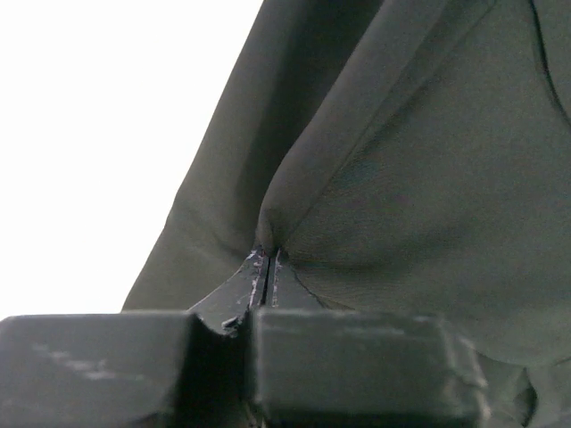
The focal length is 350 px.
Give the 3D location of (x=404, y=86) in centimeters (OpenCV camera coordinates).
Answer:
(4.1, -4.5, 12.0)

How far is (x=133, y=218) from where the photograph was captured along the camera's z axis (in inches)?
6.73

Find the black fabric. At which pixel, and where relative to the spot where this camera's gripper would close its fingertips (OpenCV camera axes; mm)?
(374, 178), offset (40, -31, -15)

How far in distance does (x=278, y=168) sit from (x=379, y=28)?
0.198ft

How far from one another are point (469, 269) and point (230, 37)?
13.7 centimetres

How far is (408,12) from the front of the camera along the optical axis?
0.110m

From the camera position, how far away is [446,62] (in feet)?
0.386

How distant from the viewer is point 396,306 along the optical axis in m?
0.160

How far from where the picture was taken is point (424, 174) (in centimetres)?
13.3

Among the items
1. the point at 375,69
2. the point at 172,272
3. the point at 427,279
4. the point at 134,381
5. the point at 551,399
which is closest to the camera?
the point at 134,381

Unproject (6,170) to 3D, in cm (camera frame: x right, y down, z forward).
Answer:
(-13.2, -2.2, 16.3)

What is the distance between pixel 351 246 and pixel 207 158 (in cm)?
7.1

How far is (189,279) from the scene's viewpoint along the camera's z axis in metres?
0.173

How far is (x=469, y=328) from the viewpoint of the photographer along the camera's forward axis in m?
0.166

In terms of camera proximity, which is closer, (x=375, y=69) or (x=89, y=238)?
(x=375, y=69)

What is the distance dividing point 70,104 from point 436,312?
0.614 feet

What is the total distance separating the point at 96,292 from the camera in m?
0.193

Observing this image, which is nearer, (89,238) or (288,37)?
(288,37)
